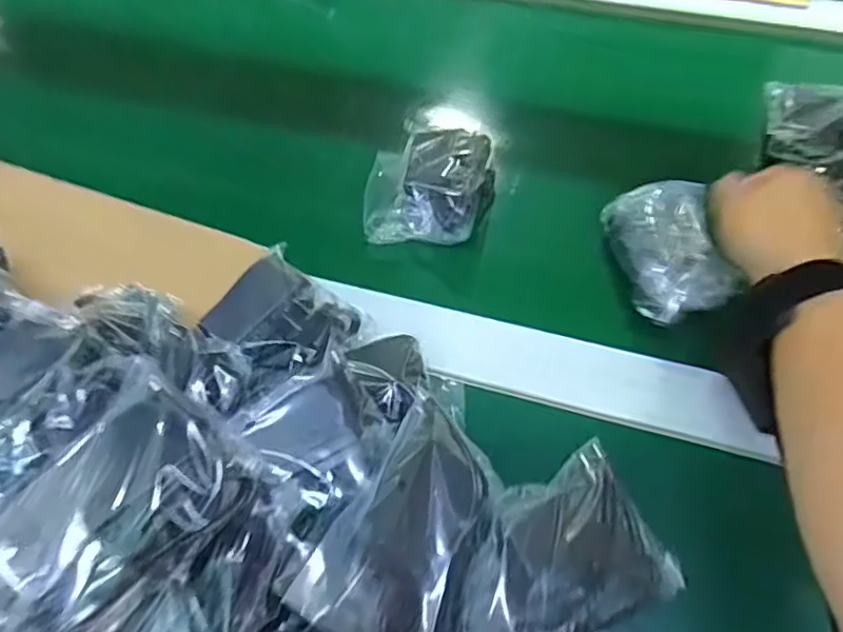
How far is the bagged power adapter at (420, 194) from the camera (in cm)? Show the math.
Edge pixels: (365, 186), (494, 186)
Physical span ≈ 10.2 cm
Span in pixels = 494 - 365 = 129 px
Focal length ≈ 630 px
Depth = focal length * physical span / span in pixels = 630 * 10.2 / 129 = 49.8 cm
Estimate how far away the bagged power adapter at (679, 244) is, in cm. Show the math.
Edge pixels: (646, 184), (694, 312)
Physical span ≈ 9.6 cm
Span in pixels = sqrt((694 - 646)^2 + (312 - 184)^2) = 137 px
Depth = focal length * physical span / span in pixels = 630 * 9.6 / 137 = 44.1 cm
